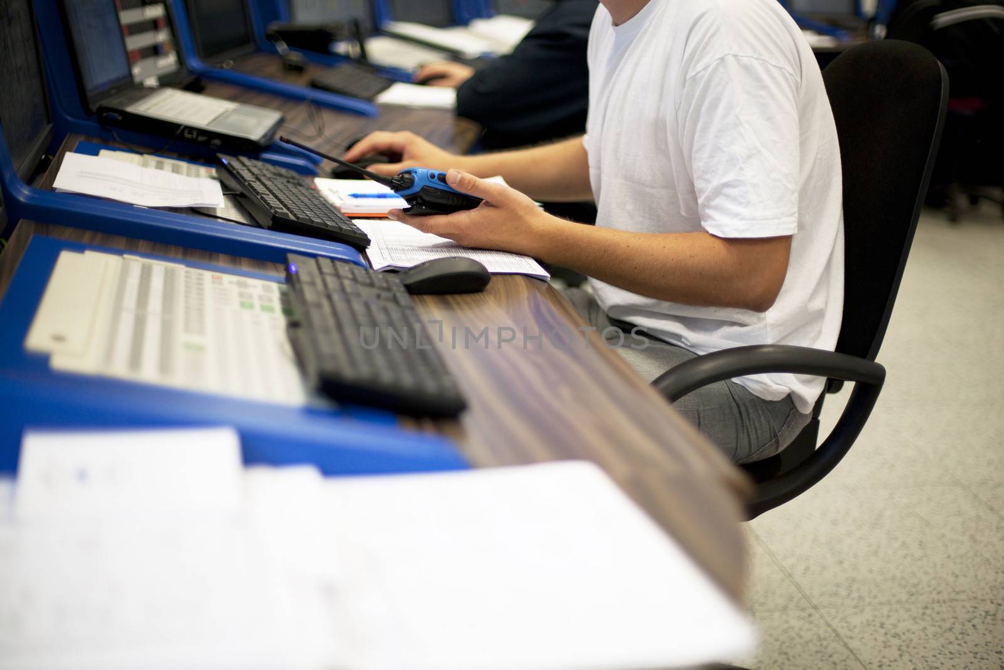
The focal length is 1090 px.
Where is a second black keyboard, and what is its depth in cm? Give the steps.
Pixel: (364, 338)
Edge pixels: (286, 266), (455, 415)
Apparent span = √((455 - 286)² + (415 - 266)²) = 225 px
Actual span ≈ 23.1 cm
Distance = focal length · actual span / apparent span = 1090 · 23.1 / 225 = 111.9 cm
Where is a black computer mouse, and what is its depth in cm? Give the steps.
Pixel: (446, 276)
Edge pixels: (398, 277), (490, 274)
Apparent span = √((490 - 398)² + (277 - 274)²) = 92 px
Actual span ≈ 11.5 cm
Distance = focal length · actual span / apparent span = 1090 · 11.5 / 92 = 136.2 cm
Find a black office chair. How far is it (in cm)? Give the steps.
Pixel: (873, 253)
Edge pixels: (765, 510), (913, 44)
Apparent span = √((913 - 765)² + (510 - 44)²) = 489 px
Actual span ≈ 68.0 cm
Distance = focal length · actual span / apparent span = 1090 · 68.0 / 489 = 151.6 cm
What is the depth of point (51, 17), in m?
1.74
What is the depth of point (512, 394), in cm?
114.1
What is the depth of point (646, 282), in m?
1.53
